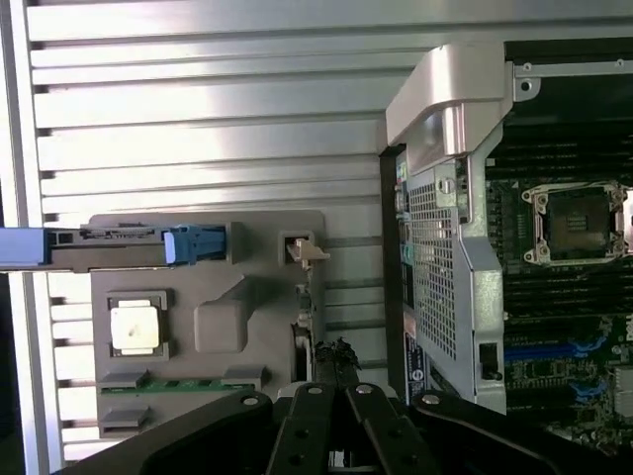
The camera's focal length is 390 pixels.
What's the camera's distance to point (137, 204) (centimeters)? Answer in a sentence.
From where the picture was taken, point (137, 204) is about 37cm away.
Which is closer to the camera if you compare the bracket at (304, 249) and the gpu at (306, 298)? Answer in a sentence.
In the depth comparison of the bracket at (304, 249) and the gpu at (306, 298), the closer one is the bracket.
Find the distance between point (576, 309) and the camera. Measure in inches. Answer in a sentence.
The distance from the camera to point (576, 309) is 14in.
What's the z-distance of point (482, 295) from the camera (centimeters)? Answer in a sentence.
The estimated depth of point (482, 295) from the camera is 20cm.
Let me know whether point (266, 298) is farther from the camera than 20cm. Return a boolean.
true
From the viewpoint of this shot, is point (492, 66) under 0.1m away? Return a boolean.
false
